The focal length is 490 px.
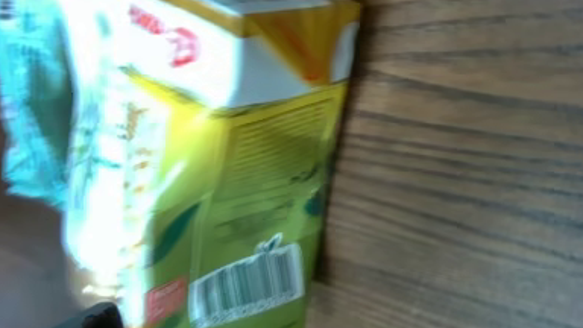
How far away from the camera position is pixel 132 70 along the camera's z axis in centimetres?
12.8

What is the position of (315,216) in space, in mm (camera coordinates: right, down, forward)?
(8, 18, 168)

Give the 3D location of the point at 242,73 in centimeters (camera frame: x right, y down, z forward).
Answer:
(-1.1, -2.0, 11.1)

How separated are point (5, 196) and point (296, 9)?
0.35m

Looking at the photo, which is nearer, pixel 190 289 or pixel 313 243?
pixel 190 289

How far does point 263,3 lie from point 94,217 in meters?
0.12

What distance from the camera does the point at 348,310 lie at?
0.19 m

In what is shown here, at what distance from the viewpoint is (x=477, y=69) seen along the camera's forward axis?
0.404ft

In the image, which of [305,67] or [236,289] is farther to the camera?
[236,289]

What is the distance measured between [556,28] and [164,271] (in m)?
0.12

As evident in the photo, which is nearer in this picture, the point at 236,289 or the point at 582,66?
the point at 582,66

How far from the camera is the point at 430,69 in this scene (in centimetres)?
13.2

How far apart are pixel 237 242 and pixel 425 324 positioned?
0.07 m

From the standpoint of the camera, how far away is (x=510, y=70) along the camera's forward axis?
0.12 metres

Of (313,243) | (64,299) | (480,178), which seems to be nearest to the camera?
(480,178)

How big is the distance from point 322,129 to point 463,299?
0.07 m

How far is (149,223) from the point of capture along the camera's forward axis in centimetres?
13.5

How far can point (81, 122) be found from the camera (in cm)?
20.6

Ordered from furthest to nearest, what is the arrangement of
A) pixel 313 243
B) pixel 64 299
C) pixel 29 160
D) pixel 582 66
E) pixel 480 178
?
1. pixel 64 299
2. pixel 29 160
3. pixel 313 243
4. pixel 480 178
5. pixel 582 66

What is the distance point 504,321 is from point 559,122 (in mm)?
67

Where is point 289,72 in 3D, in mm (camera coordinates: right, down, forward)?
(0, -22, 118)

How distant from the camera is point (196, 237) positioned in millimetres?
144

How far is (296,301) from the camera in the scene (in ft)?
0.58
